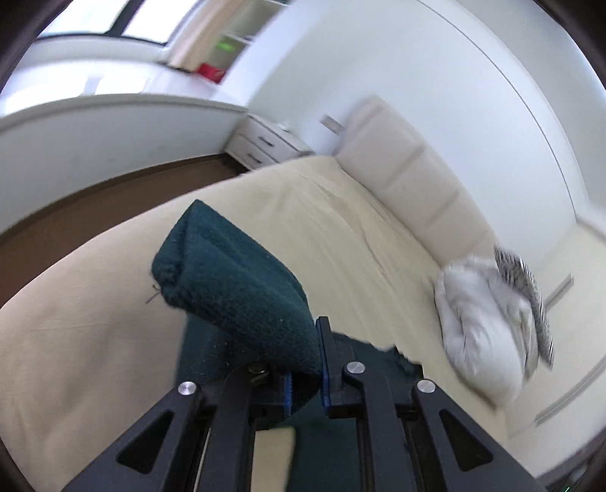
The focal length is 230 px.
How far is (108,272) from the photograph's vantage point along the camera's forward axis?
6.99 inches

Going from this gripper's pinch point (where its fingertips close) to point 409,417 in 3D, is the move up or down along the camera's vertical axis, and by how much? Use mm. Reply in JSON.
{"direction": "down", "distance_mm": 18}

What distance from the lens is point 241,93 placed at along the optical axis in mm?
1324

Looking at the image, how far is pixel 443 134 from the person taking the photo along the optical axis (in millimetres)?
1379

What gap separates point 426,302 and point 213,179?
1.393 meters

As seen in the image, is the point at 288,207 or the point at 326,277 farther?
the point at 288,207

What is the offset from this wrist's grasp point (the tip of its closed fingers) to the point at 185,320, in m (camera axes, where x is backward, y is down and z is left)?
(-0.082, 0.025, 0.121)

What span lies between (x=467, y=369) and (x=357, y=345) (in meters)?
0.517

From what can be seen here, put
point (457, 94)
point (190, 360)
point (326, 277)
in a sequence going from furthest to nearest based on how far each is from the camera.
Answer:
1. point (457, 94)
2. point (326, 277)
3. point (190, 360)

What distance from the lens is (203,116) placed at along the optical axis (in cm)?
106.4

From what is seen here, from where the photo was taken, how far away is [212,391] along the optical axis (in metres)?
0.068

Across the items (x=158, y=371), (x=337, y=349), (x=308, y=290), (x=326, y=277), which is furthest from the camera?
(x=326, y=277)

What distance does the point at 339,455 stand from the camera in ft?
0.671

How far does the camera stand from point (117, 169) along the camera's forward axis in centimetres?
78.2

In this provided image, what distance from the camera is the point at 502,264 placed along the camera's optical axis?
0.666m

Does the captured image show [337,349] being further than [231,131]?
No

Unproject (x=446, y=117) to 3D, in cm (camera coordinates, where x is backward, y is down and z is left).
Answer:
(-130.5, -113.8, -112.1)

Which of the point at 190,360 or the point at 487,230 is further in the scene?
the point at 487,230

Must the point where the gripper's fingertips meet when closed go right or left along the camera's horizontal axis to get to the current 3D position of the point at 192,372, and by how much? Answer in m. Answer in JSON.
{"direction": "left", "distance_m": 0.100}

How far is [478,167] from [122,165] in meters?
2.409

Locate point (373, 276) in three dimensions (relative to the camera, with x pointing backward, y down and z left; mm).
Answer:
(-616, 38, -189)

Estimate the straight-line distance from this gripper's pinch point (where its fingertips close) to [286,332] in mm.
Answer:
55

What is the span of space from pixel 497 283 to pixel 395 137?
1.225 m

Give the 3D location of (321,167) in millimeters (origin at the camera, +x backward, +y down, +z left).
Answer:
(-1111, -480, -89)

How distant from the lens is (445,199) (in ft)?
4.851

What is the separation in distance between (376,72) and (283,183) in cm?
155.0

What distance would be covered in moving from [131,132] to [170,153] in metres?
0.358
